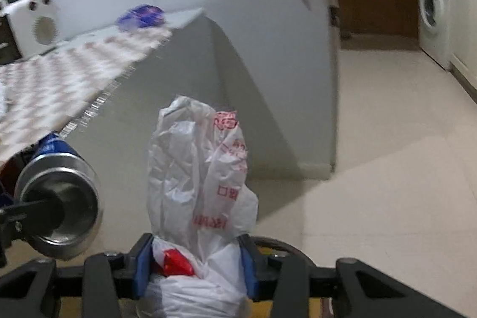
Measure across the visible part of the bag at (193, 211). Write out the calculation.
Physical span ≈ 4.5 cm
Opposite edges: (148, 208), (256, 216)
Span in pixels = √((256 − 148)² + (216 − 208)²) = 108 px
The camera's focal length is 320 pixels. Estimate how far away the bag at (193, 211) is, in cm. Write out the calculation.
Distance from the camera = focal length × physical span / span in pixels = 320 × 4.5 / 108 = 13.3 cm
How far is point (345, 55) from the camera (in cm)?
228.8
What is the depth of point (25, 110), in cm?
50.8
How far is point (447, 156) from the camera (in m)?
1.15
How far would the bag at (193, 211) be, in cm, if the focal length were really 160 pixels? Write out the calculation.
Distance from the camera = focal length × physical span / span in pixels = 160 × 4.5 / 108 = 6.7 cm
